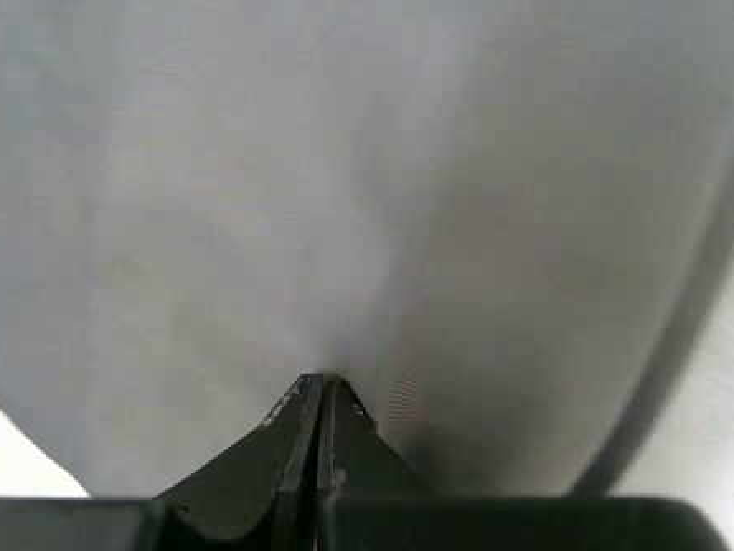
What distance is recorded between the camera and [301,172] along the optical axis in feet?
0.594

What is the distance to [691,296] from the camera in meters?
0.149

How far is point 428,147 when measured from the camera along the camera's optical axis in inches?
6.33

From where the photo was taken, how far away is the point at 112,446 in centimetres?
21.7

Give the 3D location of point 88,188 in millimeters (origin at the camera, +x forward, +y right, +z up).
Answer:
(210, -91, 28)

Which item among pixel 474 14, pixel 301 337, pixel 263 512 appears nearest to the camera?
pixel 263 512

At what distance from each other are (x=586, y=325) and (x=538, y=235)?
0.025 meters

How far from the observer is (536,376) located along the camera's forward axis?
16.3 cm

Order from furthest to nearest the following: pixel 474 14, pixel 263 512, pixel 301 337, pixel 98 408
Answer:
pixel 98 408
pixel 301 337
pixel 474 14
pixel 263 512

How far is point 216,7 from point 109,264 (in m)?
0.087

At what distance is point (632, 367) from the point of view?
0.515 feet

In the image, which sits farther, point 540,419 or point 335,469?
point 540,419

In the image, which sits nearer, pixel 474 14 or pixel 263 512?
pixel 263 512

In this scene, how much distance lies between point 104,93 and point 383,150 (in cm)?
9.7

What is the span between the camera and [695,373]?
0.154 metres

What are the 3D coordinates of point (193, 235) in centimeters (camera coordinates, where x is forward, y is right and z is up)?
(19.8, -5.3, 1.2)

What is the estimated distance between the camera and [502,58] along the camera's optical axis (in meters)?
0.147

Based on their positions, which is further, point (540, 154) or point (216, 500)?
point (540, 154)

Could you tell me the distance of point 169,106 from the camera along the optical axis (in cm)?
19.6

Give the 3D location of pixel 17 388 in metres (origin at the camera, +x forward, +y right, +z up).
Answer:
(0.229, -0.128, -0.041)

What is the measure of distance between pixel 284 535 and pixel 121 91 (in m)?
0.163

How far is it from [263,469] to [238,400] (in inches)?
4.26

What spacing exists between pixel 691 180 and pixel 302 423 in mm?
97
